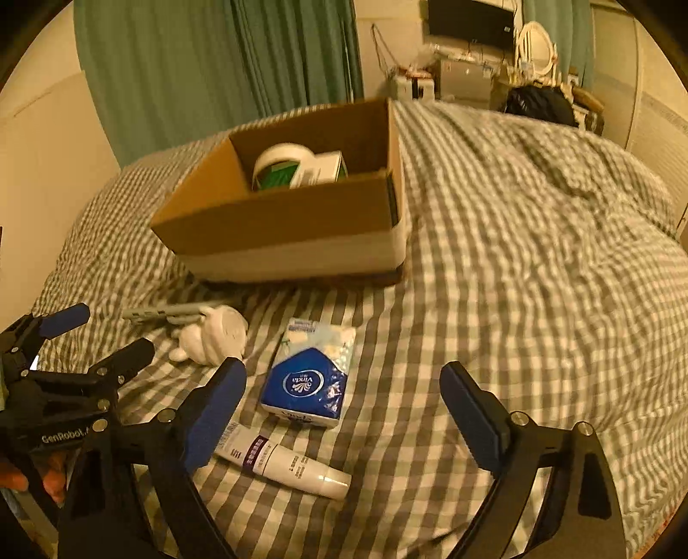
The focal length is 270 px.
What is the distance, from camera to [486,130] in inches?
14.58

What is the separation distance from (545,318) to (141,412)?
322 mm

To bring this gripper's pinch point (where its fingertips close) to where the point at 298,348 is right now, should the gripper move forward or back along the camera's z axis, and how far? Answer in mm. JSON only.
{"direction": "forward", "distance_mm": 48}

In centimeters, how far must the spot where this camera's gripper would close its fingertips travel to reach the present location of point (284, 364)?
5.9

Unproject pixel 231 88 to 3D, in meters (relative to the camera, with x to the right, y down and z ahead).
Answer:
(-0.815, -1.467, 1.404)

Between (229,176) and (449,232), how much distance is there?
0.275 meters

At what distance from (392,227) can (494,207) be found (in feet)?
0.551

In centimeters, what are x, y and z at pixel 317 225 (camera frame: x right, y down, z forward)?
(-1.7, -4.3, 17.5)

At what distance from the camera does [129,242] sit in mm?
361

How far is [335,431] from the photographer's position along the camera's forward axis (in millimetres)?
156

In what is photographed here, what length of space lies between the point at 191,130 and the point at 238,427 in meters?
1.557

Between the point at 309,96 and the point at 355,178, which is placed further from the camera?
the point at 309,96

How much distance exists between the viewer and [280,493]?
0.132 meters

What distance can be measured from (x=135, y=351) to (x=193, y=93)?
1633 millimetres

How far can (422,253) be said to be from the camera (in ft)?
0.755

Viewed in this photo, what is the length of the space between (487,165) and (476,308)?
0.824 feet

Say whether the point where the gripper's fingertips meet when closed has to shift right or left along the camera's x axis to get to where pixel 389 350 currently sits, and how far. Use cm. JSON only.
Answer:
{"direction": "right", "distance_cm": 3.3}

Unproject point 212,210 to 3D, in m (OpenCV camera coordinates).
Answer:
(-0.096, -0.057, 0.173)

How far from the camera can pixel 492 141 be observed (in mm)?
350

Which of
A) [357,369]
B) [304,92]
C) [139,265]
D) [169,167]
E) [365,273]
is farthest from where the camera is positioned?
[304,92]

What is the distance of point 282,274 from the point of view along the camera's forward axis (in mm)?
224

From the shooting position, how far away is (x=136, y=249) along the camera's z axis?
0.346m

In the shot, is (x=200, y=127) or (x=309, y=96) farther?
(x=309, y=96)

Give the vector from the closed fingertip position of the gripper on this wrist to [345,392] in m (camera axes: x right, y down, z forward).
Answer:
(0.000, 0.036, 0.046)

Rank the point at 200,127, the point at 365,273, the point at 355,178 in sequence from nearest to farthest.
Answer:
the point at 355,178
the point at 365,273
the point at 200,127

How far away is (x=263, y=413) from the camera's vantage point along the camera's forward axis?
164 millimetres

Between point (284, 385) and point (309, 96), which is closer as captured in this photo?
point (284, 385)
